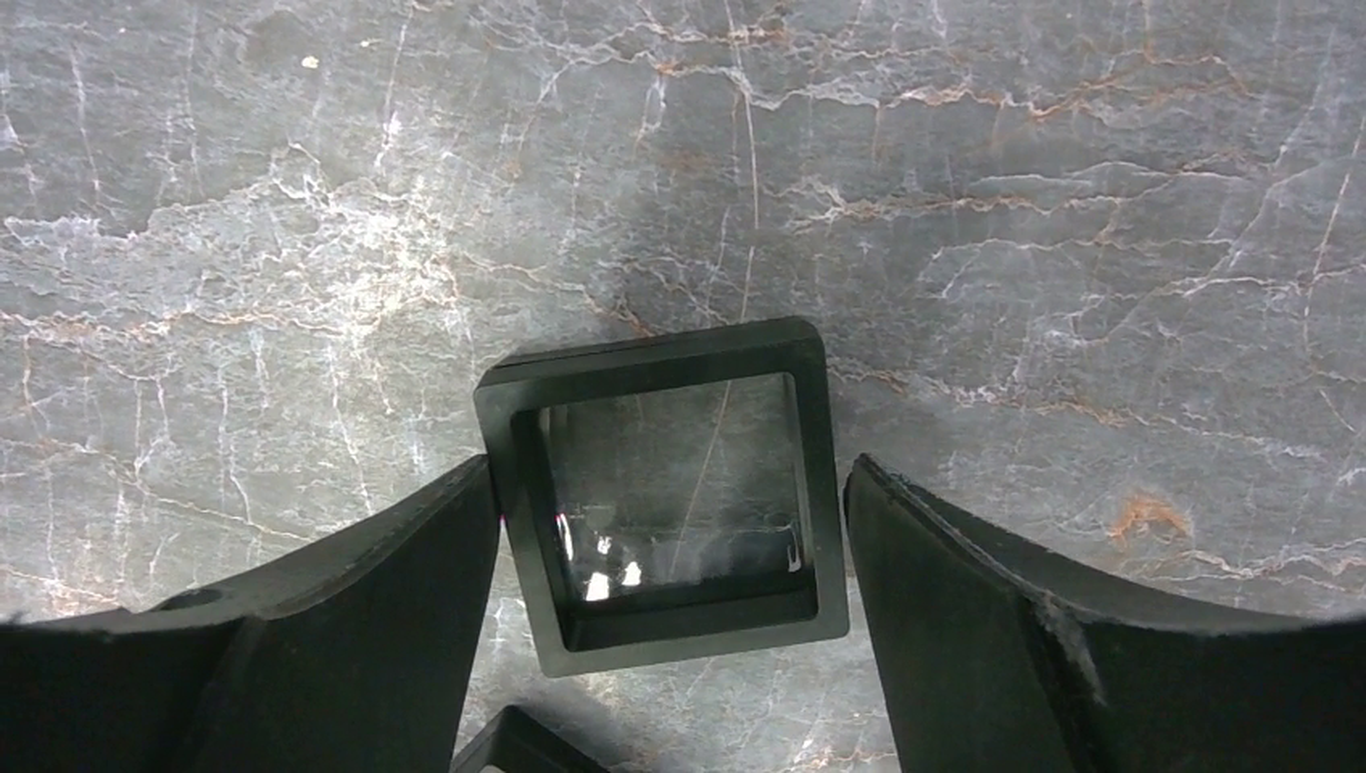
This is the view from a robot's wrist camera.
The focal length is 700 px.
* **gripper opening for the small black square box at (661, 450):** 7.0 centimeters
